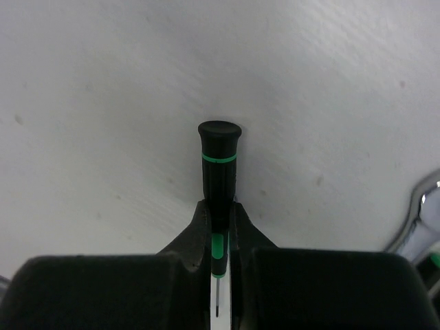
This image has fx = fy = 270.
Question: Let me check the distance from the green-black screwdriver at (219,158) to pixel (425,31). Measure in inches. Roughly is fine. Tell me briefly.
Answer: Straight-line distance, the green-black screwdriver at (219,158) to pixel (425,31): 4 in.

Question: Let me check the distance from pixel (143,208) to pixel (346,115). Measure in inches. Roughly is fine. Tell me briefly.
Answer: Straight-line distance, pixel (143,208) to pixel (346,115): 5 in.

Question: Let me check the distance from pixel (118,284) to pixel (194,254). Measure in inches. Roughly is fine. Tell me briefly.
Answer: Straight-line distance, pixel (118,284) to pixel (194,254): 2 in.

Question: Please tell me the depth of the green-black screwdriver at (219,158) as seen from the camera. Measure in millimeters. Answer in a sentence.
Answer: The green-black screwdriver at (219,158) lies at roughly 117 mm from the camera.

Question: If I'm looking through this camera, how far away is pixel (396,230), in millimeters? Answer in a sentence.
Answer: The distance from the camera to pixel (396,230) is 147 mm.

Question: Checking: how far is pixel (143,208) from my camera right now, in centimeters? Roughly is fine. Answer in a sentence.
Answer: Seen from the camera, pixel (143,208) lies at a depth of 16 cm.

